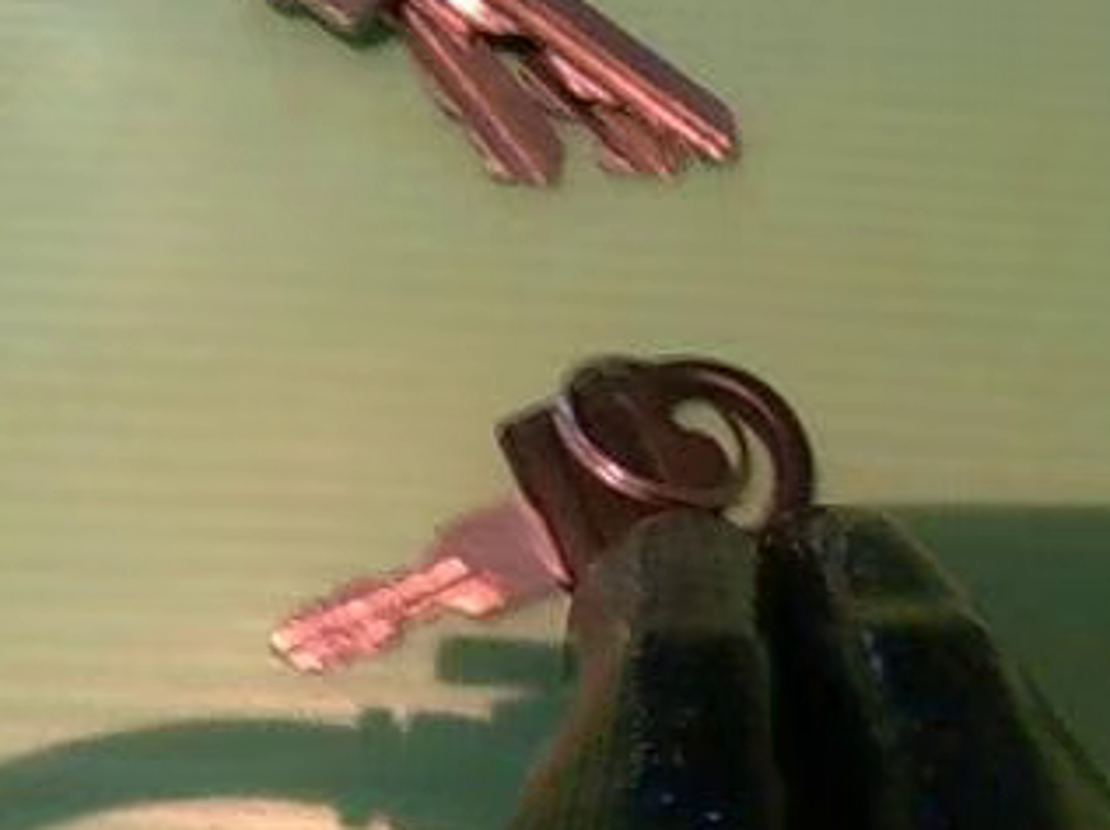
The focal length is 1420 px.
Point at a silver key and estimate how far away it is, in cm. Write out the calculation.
Location: (491, 562)
Edges: (273, 648), (546, 538)
Size in pixels = sqrt((546 - 273)^2 + (648 - 538)^2) = 294 px
Actual size: about 2.3 cm
Depth = focal length * actual size / size in pixels = 1420 * 2.3 / 294 = 11.1 cm
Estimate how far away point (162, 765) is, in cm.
10.7
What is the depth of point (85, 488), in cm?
11.4
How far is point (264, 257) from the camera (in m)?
0.121
